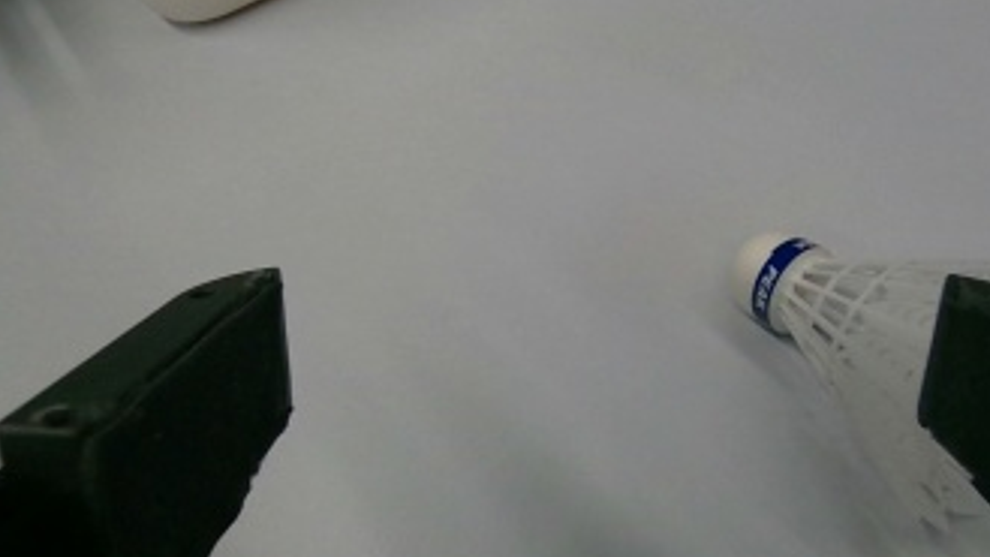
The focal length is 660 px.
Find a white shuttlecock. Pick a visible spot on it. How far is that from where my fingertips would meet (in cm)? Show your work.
Where the fingertips would meet: pixel (589, 278), depth ≈ 11.2 cm
White shuttlecock: pixel (856, 308), depth ≈ 14.9 cm
Ahead = object depth - fingertip depth = 14.9 - 11.2 = 3.7 cm
Right of the fingertips ≈ 6.4 cm
Down from the fingertips ≈ 0.9 cm
Total distance = sqrt(ahead^2 + right^2 + down^2) = sqrt(3.7^2 + 6.4^2 + 0.9^2) = 7.4 cm
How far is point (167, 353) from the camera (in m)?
0.068
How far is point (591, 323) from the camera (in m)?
0.192
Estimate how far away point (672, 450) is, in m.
0.164
